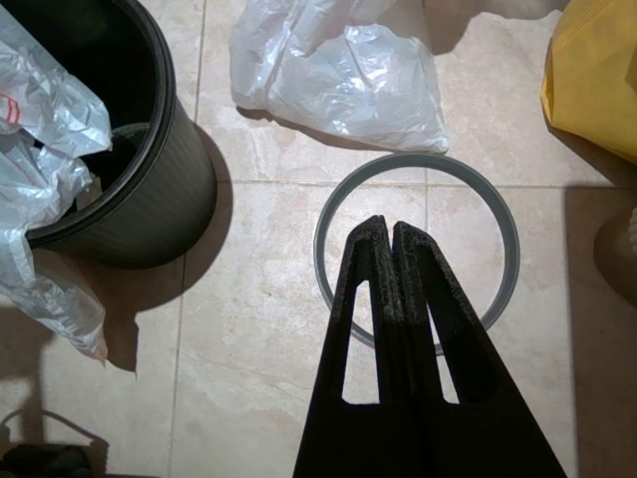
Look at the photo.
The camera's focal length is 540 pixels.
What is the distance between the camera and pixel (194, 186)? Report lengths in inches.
Roughly 22.9 inches.
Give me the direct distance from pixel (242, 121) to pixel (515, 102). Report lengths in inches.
Roughly 14.1 inches.
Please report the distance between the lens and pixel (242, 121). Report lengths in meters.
Roughly 0.712 meters.
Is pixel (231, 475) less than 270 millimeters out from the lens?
Nope.
